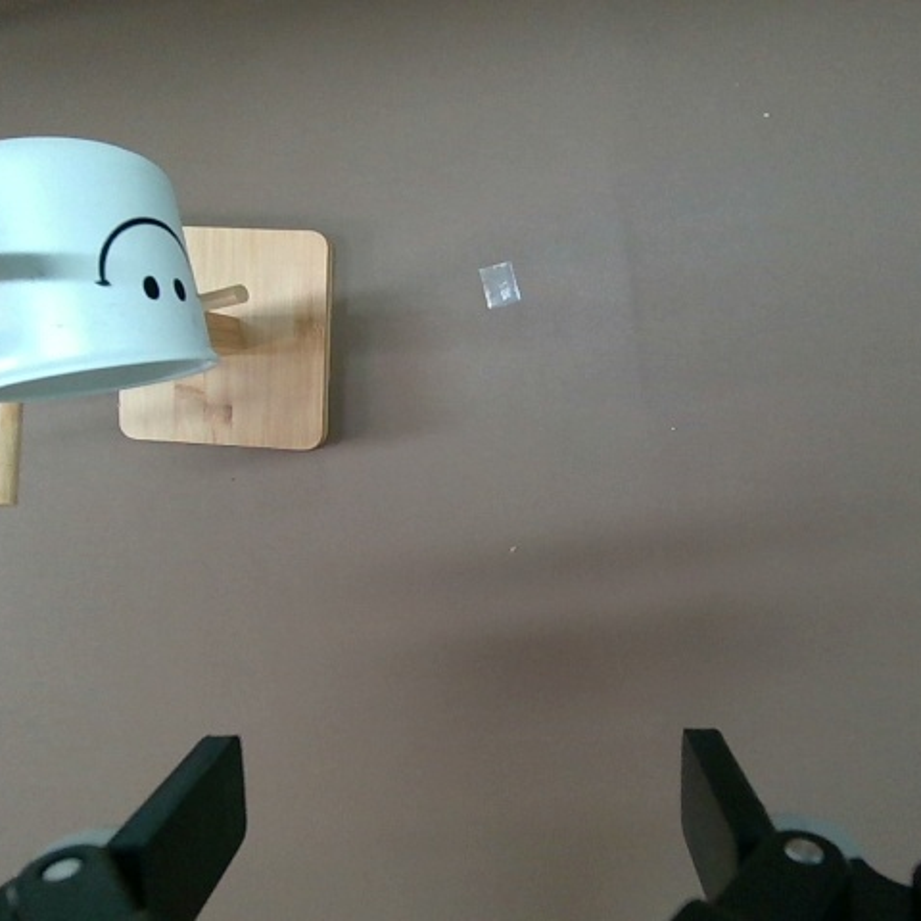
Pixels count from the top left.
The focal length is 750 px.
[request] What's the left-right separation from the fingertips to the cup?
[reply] 0.152 metres to the left.
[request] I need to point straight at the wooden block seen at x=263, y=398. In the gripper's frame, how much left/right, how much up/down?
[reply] 0.178 metres to the left / 0.080 metres up.
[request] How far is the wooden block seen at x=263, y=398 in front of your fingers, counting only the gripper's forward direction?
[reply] ~0.400 metres.
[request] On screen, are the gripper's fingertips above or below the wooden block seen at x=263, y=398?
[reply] Below.
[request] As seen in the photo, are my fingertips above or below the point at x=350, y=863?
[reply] Above.
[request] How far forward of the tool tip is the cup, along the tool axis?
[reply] ~0.119 metres.
